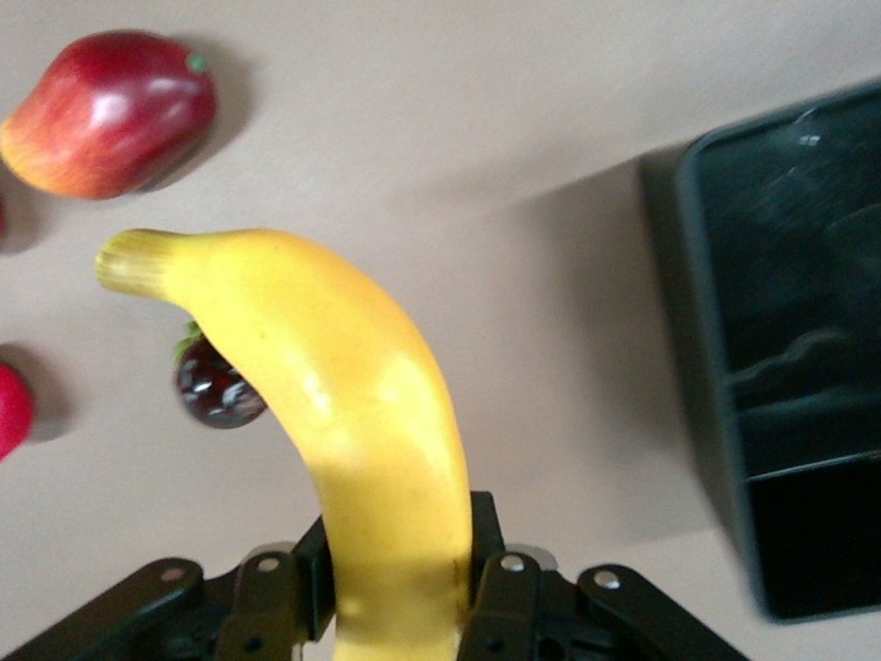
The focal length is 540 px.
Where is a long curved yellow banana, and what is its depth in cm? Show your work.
Location: (346, 442)
Opposite edges: (215, 234), (458, 626)
Apparent span = √((458 - 215)² + (626 - 234)²) = 461 px
True span ≈ 10.7 cm
Distance from the camera = focal length × true span / apparent span = 540 × 10.7 / 461 = 12.5 cm
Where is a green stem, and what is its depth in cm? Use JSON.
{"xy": [189, 339], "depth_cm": 31.4}
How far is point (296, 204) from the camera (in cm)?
31.4
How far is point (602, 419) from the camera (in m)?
0.346
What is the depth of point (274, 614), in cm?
9.2
